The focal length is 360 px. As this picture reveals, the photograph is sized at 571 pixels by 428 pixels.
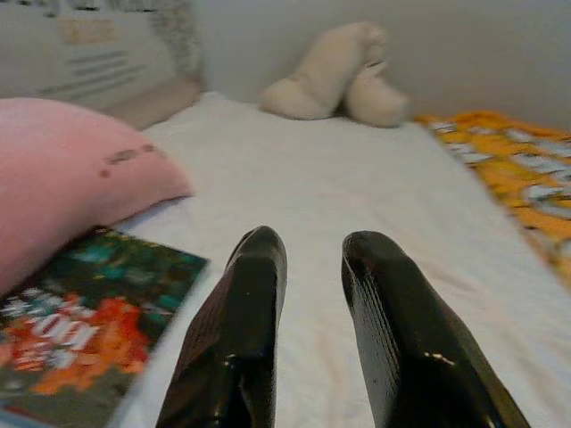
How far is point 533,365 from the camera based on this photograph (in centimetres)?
35.4

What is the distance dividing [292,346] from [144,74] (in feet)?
2.75

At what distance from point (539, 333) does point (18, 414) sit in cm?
48.7

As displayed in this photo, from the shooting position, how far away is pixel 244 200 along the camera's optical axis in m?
0.59

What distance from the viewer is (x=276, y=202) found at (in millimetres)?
596

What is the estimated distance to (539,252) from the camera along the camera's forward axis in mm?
538

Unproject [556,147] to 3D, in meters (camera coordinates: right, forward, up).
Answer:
(0.827, 1.097, 0.193)

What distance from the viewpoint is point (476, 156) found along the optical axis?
0.93m

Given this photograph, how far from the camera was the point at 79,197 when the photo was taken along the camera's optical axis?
1.266 ft

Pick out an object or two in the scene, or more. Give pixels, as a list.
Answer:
- cream plush toy (335, 77)

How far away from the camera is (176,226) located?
498 millimetres

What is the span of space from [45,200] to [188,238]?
6.73 inches

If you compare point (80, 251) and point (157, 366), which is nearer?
point (157, 366)

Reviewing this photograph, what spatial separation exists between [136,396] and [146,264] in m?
0.15

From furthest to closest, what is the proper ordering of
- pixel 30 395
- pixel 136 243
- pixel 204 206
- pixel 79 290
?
pixel 204 206, pixel 136 243, pixel 79 290, pixel 30 395

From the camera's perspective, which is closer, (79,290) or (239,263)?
(239,263)

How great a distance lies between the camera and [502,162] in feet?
2.96

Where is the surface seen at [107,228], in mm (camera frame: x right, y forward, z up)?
(-212, 428, -22)
